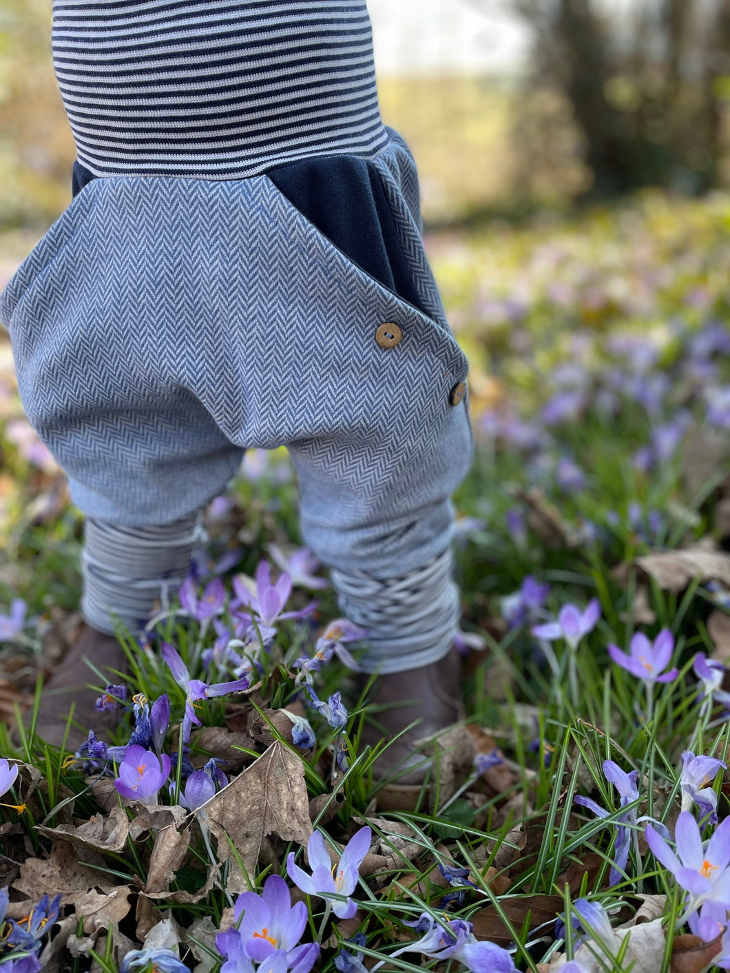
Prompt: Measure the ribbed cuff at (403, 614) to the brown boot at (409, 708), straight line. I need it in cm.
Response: Straight line: 5.4 cm.

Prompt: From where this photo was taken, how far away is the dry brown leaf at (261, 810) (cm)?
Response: The camera is 57.6 cm from the dry brown leaf at (261, 810).

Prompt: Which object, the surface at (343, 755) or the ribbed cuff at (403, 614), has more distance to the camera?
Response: The ribbed cuff at (403, 614), by depth.

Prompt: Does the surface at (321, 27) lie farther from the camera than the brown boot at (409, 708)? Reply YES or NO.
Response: NO

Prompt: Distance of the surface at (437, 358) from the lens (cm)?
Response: 62.3 cm or so.

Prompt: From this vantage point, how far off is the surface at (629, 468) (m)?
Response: Roughly 0.966 m.

